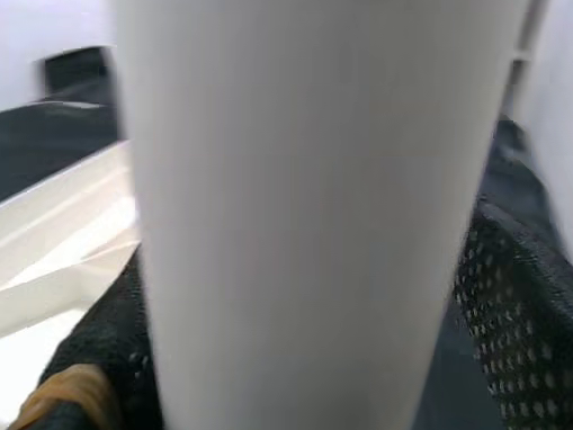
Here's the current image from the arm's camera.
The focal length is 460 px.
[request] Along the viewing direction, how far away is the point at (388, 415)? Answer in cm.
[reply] 6 cm
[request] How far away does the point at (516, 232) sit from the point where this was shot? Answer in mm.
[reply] 72 mm
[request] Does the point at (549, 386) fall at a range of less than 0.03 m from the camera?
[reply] no
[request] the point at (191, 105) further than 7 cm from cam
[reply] no
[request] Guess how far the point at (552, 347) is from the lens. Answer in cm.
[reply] 6 cm
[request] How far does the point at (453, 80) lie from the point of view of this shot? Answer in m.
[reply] 0.05 m
